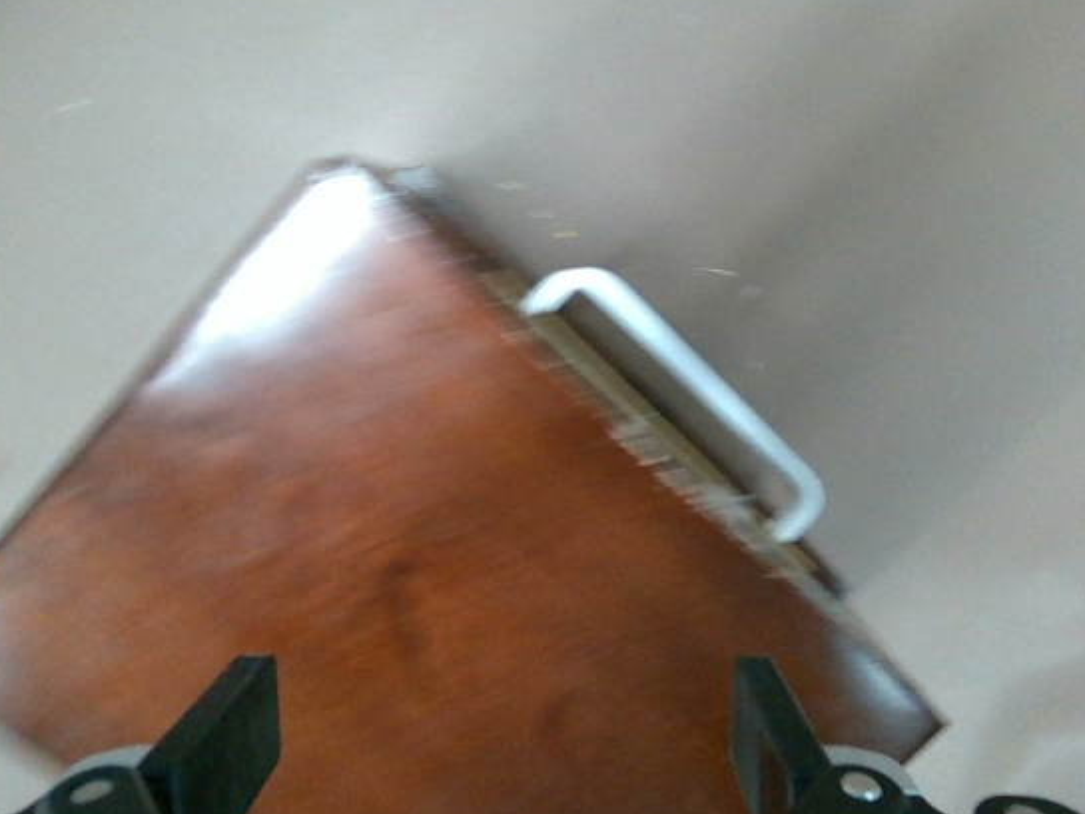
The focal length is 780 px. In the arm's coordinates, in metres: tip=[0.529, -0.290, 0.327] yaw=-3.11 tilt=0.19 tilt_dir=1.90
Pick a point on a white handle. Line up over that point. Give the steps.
White handle: pixel (603, 286)
Where the gripper would land: (506, 460)
Gap right in the image ≈ 0.043 m
Gap up in the image ≈ 0.056 m
Image right, in the arm's axes = (cos(yaw), sin(yaw)) = (cos(-3.11), sin(-3.11)) = (-1.000, -0.032)
Image up, in the arm's axes = (-sin(yaw), cos(yaw)) = (0.032, -1.000)
Move = gap right × image right + gap up × image up = 0.043 × (-1.000, -0.032) + 0.056 × (0.032, -1.000) = (-0.041, -0.057) m
New position = tip + move = (0.529, -0.290) + (-0.041, -0.057) = (0.488, -0.347) m
Length of the move = √((-0.041)² + (-0.057)²) = 0.070 m
Already lined up (within 0.02 m)? 0.070 ≥ 0.02, so no
